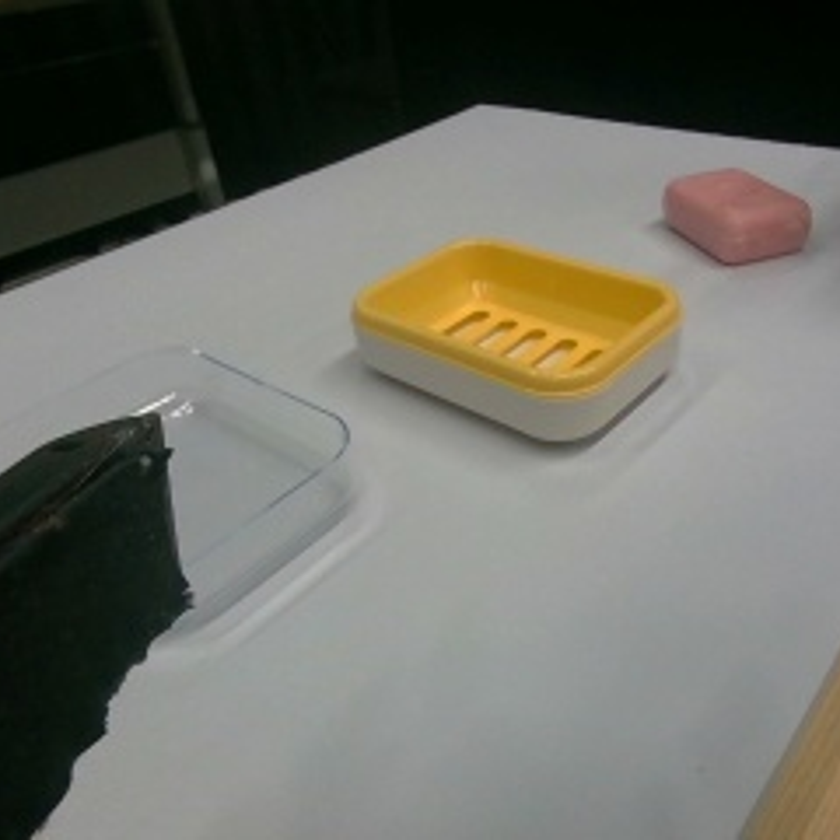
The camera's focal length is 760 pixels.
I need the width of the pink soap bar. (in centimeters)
8.0cm.

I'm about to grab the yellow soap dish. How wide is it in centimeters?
13.7cm.

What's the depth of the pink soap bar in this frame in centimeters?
40.5cm.

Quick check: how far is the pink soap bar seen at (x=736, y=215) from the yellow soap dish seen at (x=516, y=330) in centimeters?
14.5cm.

